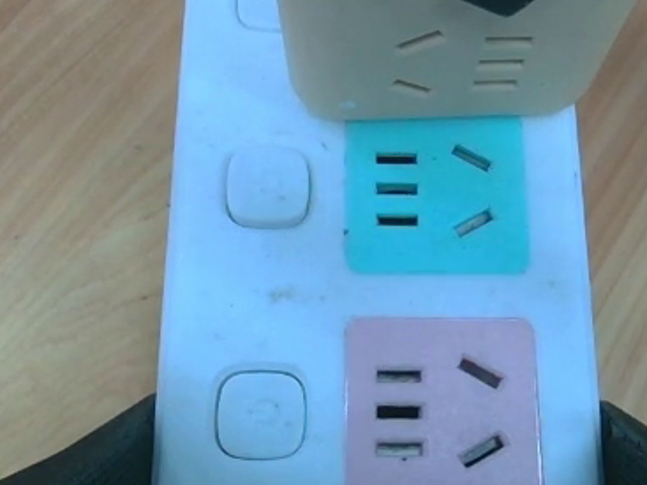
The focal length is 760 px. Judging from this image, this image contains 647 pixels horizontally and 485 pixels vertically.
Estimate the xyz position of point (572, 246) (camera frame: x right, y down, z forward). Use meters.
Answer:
(0.045, 0.001, 0.135)

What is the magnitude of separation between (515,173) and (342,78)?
3.6 cm

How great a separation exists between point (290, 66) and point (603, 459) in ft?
0.292

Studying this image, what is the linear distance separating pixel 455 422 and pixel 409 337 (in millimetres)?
16

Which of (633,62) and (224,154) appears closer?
(224,154)

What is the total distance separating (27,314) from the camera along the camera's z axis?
167 millimetres

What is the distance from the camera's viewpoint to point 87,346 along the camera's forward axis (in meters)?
0.165

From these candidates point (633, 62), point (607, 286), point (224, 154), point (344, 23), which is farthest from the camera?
point (633, 62)

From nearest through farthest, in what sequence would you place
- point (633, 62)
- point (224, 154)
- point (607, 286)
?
point (224, 154)
point (607, 286)
point (633, 62)

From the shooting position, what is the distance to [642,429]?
0.122 metres

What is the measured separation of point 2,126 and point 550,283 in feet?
0.421

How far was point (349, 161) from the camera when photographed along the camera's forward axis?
0.142 m

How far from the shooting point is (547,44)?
122 millimetres

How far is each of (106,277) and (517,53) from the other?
0.099 metres

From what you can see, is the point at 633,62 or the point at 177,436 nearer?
the point at 177,436

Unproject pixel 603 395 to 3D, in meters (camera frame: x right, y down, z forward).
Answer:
(0.061, 0.033, 0.158)

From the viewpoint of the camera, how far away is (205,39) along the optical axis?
0.154 meters

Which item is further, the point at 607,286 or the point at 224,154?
the point at 607,286

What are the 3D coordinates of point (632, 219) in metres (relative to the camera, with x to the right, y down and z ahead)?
(0.072, -0.005, 0.173)

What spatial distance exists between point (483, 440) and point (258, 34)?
88 millimetres

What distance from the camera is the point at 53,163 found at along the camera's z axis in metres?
0.180

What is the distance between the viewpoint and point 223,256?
0.137 m

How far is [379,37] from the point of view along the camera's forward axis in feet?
0.397
